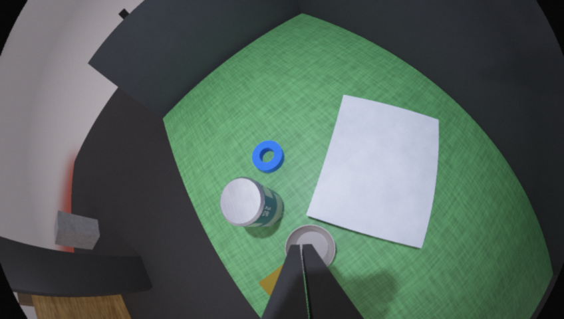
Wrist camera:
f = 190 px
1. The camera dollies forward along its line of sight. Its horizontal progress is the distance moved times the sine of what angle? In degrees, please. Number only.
25
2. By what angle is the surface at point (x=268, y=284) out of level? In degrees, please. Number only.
0
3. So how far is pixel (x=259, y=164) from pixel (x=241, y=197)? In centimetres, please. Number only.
12.2
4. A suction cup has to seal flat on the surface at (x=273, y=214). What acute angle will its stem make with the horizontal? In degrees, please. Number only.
0
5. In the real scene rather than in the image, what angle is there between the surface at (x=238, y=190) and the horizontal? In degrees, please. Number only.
0
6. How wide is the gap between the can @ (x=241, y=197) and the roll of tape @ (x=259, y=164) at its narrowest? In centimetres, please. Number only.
3.5
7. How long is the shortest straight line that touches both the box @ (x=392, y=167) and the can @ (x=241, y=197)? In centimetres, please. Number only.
4.7
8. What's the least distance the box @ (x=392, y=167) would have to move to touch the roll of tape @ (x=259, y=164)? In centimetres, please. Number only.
8.3
